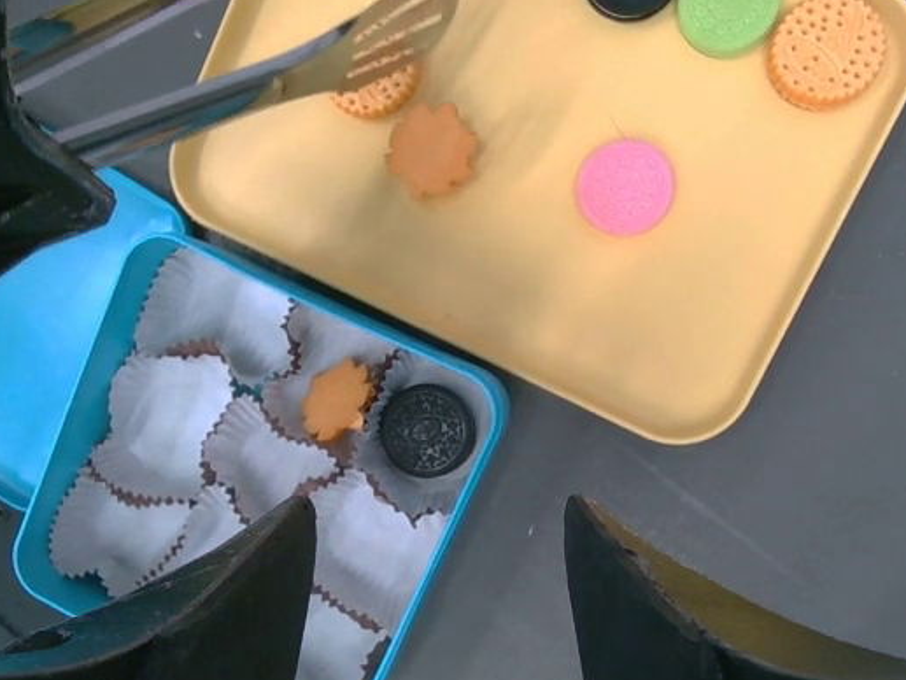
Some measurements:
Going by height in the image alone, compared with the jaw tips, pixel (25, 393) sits higher.
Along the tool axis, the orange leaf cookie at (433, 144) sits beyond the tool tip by 22.9cm.
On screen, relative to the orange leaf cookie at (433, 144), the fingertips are lower.
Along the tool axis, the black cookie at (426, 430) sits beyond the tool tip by 13.1cm.
